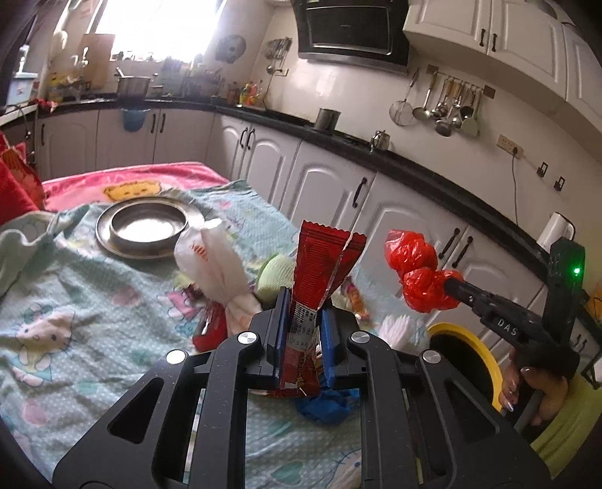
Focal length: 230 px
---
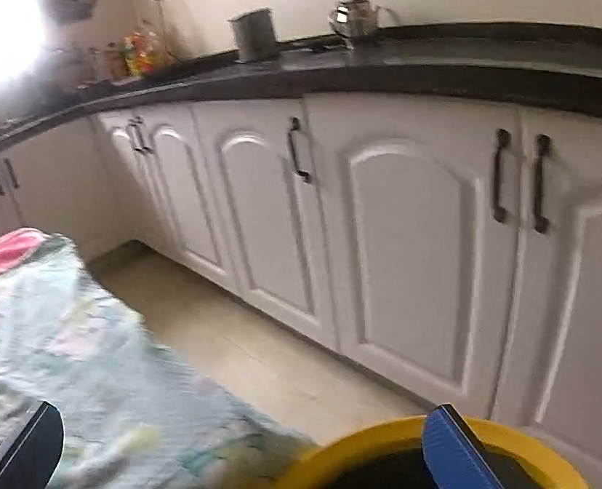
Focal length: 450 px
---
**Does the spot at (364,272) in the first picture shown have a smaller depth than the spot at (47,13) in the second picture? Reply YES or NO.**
YES

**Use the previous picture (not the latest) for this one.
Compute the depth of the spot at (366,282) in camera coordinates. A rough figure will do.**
0.41 meters

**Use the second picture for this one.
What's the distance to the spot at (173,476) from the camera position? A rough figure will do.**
0.27 meters

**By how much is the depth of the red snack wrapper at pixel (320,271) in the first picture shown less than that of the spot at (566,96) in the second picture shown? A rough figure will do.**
0.32 meters

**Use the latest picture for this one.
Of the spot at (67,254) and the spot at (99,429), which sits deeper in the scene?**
the spot at (67,254)

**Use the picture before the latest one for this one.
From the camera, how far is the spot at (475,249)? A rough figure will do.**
0.63 meters

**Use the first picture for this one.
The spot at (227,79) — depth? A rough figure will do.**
1.69 meters

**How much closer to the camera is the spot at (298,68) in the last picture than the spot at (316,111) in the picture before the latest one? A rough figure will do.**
0.79 meters

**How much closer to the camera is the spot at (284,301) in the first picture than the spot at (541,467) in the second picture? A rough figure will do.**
0.17 meters

